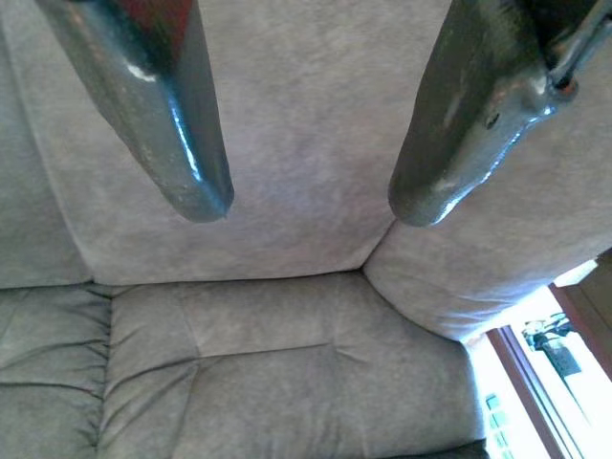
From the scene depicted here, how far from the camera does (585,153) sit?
14.98 inches

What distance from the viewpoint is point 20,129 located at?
36.7 centimetres

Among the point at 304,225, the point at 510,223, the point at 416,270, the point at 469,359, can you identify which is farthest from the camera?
the point at 469,359

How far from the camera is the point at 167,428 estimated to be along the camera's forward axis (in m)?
0.570

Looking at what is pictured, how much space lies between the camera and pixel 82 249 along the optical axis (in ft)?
1.736

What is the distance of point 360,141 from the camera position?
0.433 metres

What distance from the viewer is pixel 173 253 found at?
1.795 feet

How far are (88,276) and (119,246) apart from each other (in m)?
0.133

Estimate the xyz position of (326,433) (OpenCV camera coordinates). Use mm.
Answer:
(30, 334, 610)

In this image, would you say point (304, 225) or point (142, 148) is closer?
point (142, 148)

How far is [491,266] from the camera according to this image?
0.537m

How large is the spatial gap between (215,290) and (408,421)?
0.400m

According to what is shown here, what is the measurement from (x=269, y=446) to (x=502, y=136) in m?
0.641

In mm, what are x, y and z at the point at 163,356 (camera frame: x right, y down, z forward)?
(-233, 205, 601)

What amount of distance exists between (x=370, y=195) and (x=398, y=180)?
42.4 centimetres

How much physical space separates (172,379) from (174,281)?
15.4cm

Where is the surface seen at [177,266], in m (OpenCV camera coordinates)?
(-0.203, 0.059, 0.581)

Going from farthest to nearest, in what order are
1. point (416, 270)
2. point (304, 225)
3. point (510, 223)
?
1. point (416, 270)
2. point (304, 225)
3. point (510, 223)

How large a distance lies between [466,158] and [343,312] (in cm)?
62.7

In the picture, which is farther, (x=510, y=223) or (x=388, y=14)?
(x=510, y=223)

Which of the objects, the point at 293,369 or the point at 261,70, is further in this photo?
the point at 293,369

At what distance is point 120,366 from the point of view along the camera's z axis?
1.940 feet

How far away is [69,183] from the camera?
42.1cm
